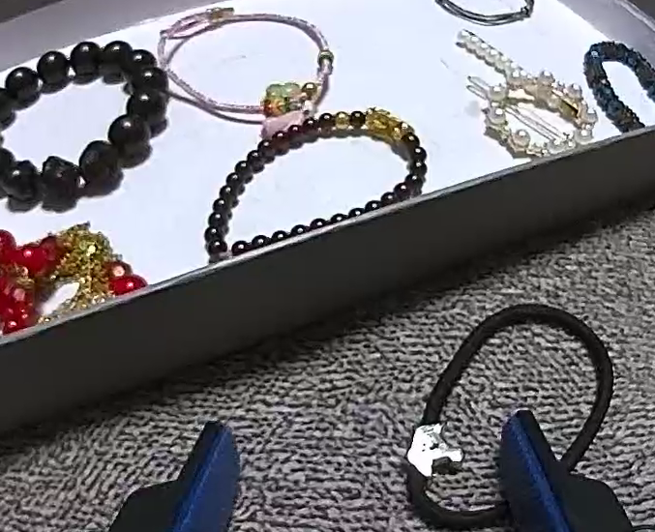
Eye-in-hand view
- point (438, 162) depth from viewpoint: 18 cm.
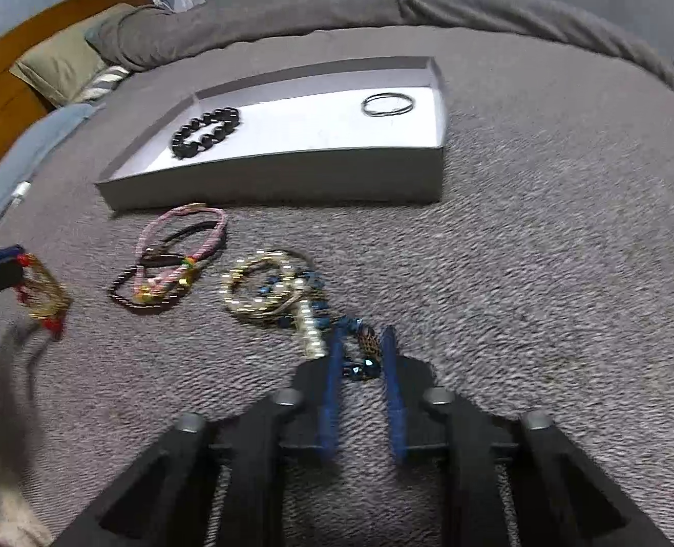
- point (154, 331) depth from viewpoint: 14 cm.
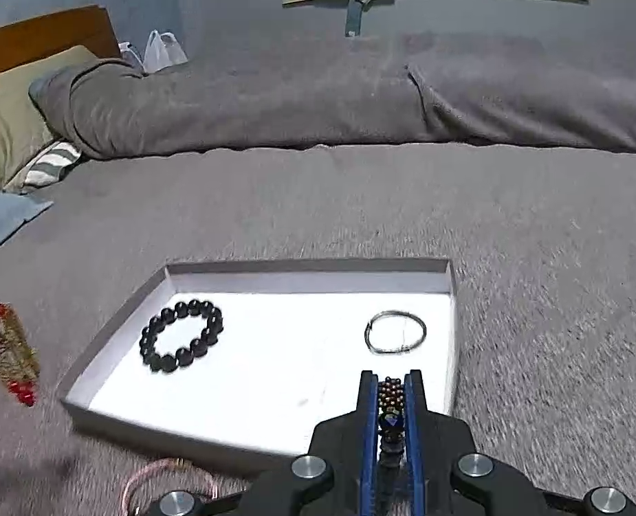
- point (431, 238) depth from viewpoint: 43 cm.
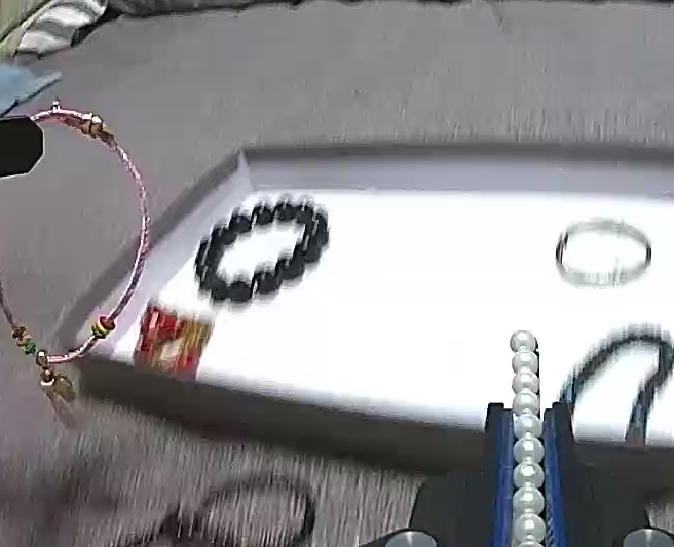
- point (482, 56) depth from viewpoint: 54 cm.
